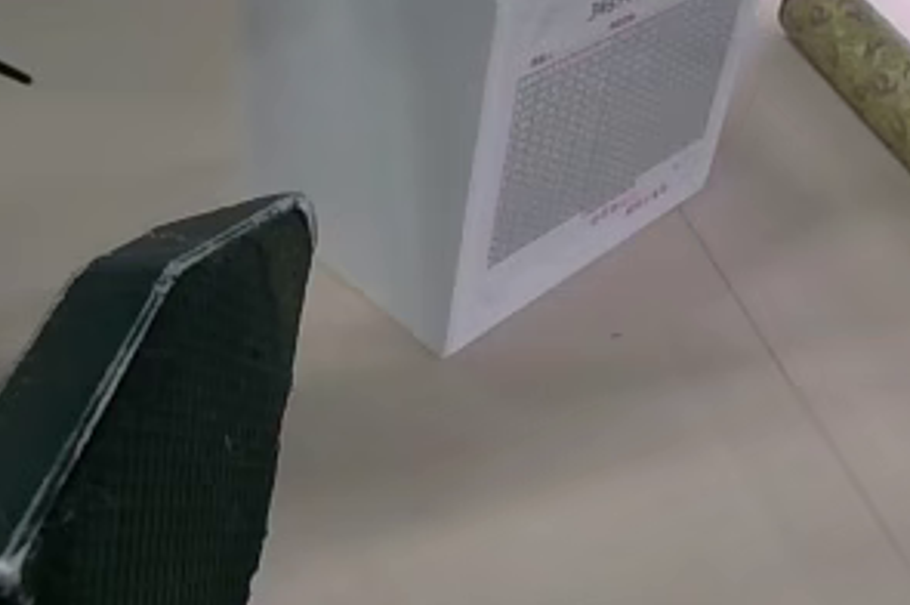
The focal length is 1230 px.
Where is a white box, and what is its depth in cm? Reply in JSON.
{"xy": [476, 121], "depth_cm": 36.2}
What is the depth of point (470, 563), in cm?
35.6
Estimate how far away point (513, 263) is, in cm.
41.7
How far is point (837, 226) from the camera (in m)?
0.531
